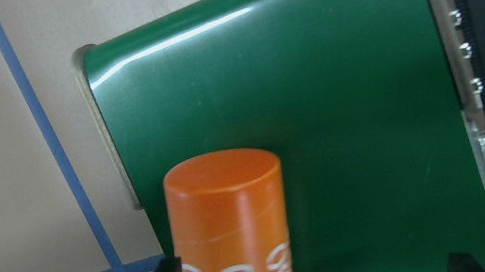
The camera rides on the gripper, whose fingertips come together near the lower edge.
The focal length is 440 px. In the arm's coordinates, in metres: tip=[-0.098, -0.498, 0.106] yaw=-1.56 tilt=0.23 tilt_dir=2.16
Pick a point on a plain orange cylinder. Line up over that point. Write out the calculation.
Plain orange cylinder: pixel (225, 205)
Spot straight below the gripper: (322, 211)
Gap right in the picture ≈ -0.033 m
Gap up in the picture ≈ 0.020 m
Picture right, in the arm's axes = (cos(yaw), sin(yaw)) = (cos(-1.56), sin(-1.56)) = (0.011, -1.000)
Picture up, in the arm's axes = (-sin(yaw), cos(yaw)) = (1.000, 0.011)
Move = gap right · picture right + gap up · picture up = -0.033 · (0.011, -1.000) + 0.020 · (1.000, 0.011) = (0.020, 0.033) m
Target = tip + move = (-0.098, -0.498) + (0.020, 0.033) = (-0.078, -0.465) m
Length of the move = √(0.020² + 0.033²) = 0.039 m
Lined up before the move (within 0.02 m)? 0.039 ≥ 0.02, so no
